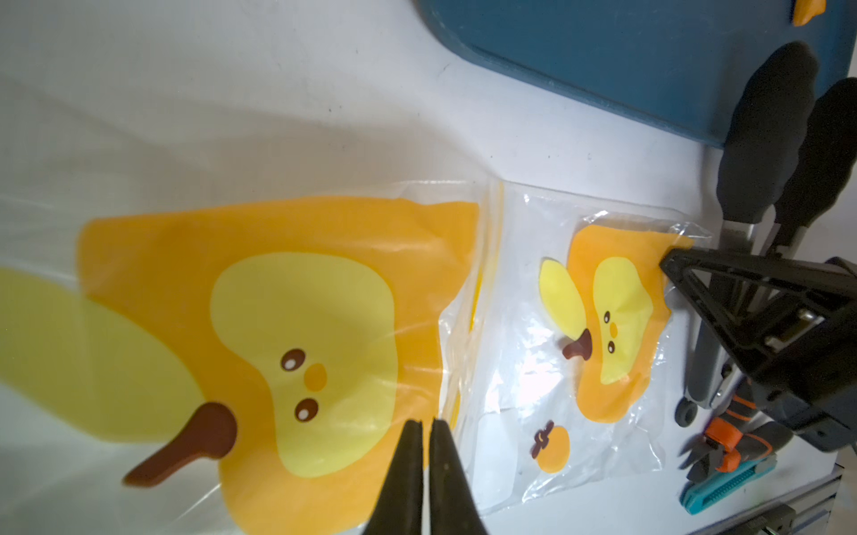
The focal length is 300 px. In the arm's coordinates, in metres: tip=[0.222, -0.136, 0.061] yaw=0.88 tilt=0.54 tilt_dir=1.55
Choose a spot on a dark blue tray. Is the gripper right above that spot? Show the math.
Dark blue tray: at (662, 62)
Spot straight below the gripper: (389, 378)
Error right in the picture ≈ 0.159 m
Error up in the picture ≈ 0.145 m
Picture right, in the arm's axes = (cos(yaw), sin(yaw)) = (cos(0.88), sin(0.88)) = (0.637, 0.771)
Picture up, in the arm's axes = (-sin(yaw), cos(yaw)) = (-0.771, 0.637)
Move = error right * picture right + error up * picture up = 0.159 * (0.637, 0.771) + 0.145 * (-0.771, 0.637) = (-0.011, 0.215) m
Target = tip + move = (0.222, -0.136) + (-0.011, 0.215) = (0.211, 0.079) m
Distance to move = sqrt((-0.011)^2 + 0.215^2) = 0.215 m
Lined up (within 0.02 m)? 0.215 >= 0.02, so no
